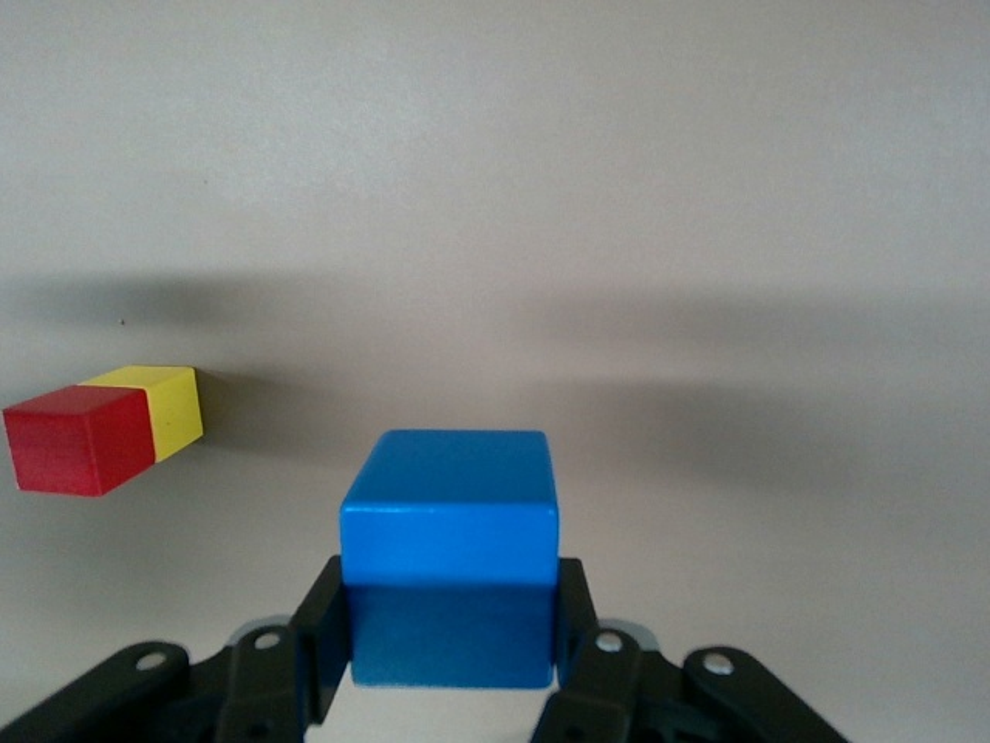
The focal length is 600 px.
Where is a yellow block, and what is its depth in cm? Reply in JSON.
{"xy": [163, 407], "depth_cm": 36.9}
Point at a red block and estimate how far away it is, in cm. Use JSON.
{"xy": [76, 443], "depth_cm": 31.4}
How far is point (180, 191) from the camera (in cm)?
36.9
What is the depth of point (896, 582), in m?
0.388
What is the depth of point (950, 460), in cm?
36.4
